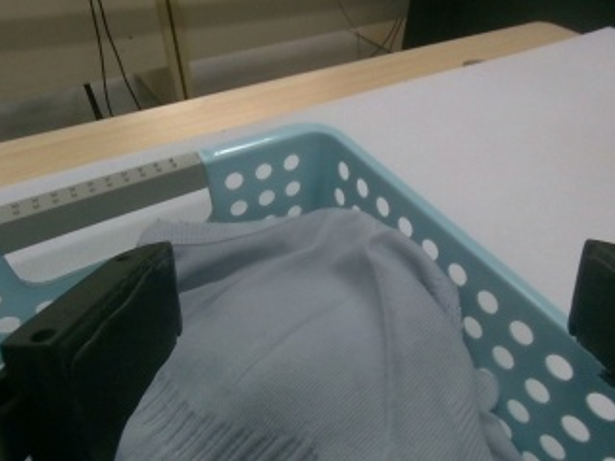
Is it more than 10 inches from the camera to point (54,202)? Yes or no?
No.
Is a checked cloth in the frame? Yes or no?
No.
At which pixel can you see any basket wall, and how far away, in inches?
(400,204), 7 inches
